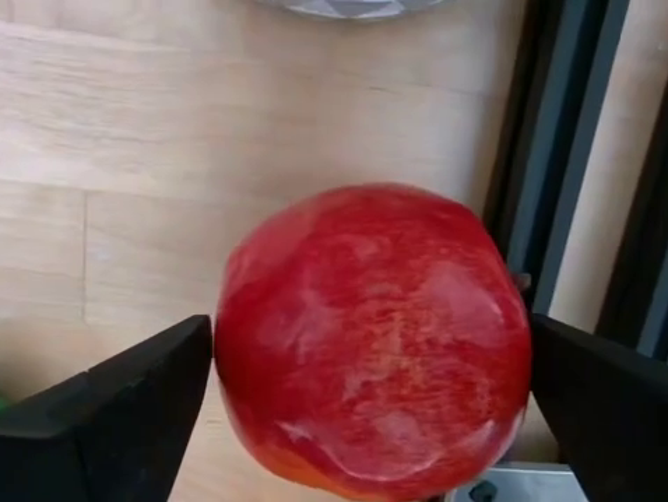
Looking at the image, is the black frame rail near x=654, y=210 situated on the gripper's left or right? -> Right.
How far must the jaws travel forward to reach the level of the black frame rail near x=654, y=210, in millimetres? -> 51 mm.
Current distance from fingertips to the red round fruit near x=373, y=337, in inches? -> 1.0 in.
